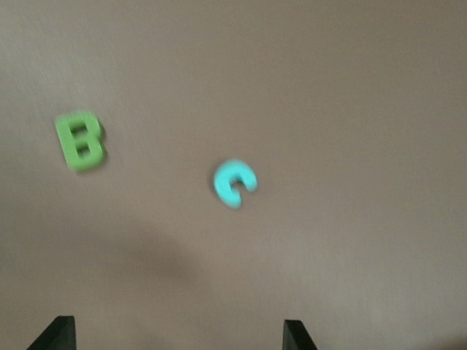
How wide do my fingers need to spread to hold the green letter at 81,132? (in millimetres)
25 millimetres

